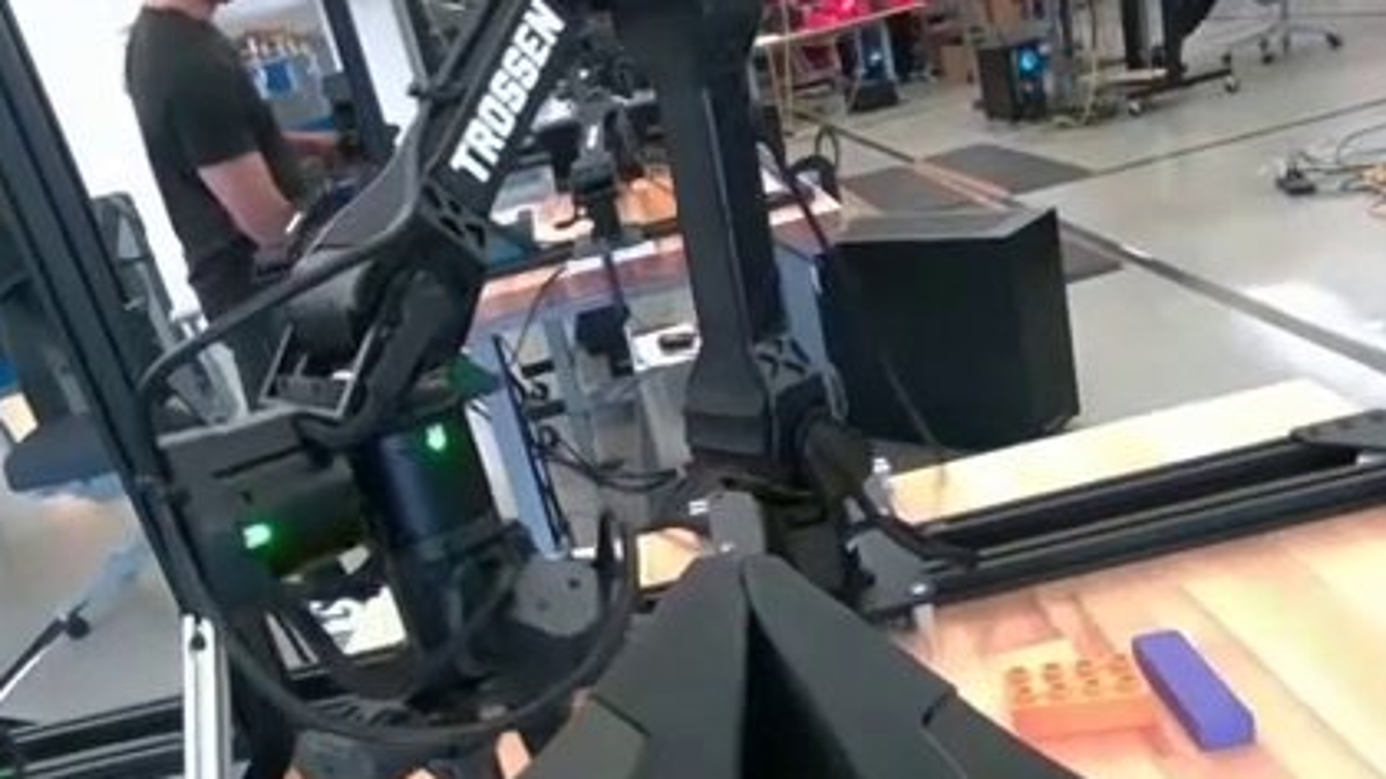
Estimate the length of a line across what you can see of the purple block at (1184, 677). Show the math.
Actual size: about 6.9 cm
Edges: (1152, 635), (1236, 745)
Apparent size = sqrt((1236 - 1152)^2 + (745 - 635)^2) = 138 px
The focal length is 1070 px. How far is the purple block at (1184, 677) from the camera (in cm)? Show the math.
Distance = focal length * actual size / apparent size = 1070 * 6.9 / 138 = 53.5 cm
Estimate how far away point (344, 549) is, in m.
0.45
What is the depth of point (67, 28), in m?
4.08
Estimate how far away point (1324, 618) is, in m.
0.54
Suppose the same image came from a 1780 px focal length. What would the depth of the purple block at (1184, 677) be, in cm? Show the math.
Distance = focal length * actual size / apparent size = 1780 * 6.9 / 138 = 89.0 cm
